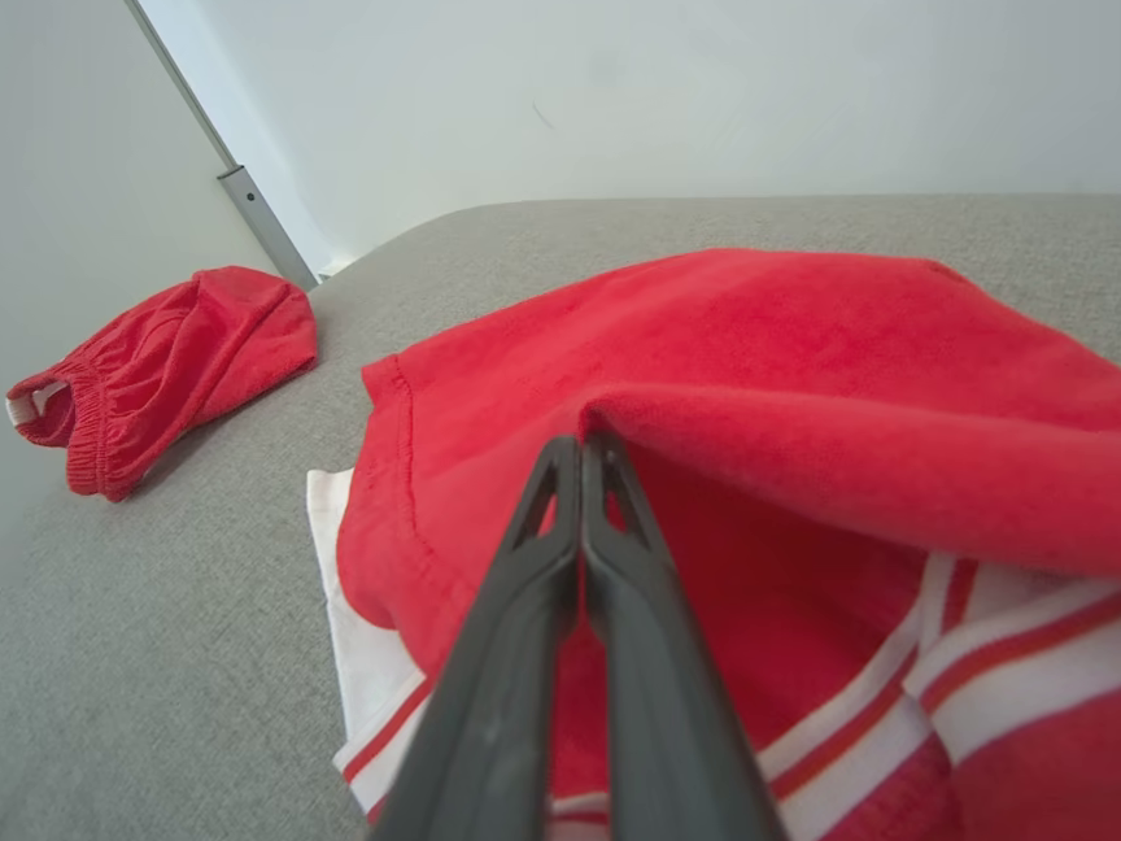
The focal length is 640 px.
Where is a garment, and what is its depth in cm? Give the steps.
Pixel: (209, 344)
Endpoints: (62, 447), (292, 284)
Span in pixels = sqrt((292 - 62)^2 + (447 - 284)^2) = 282 px
True span ≈ 13.6 cm
Depth = focal length * true span / span in pixels = 640 * 13.6 / 282 = 30.9 cm
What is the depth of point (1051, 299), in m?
0.21
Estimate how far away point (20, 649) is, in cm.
26.3
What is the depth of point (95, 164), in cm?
78.0
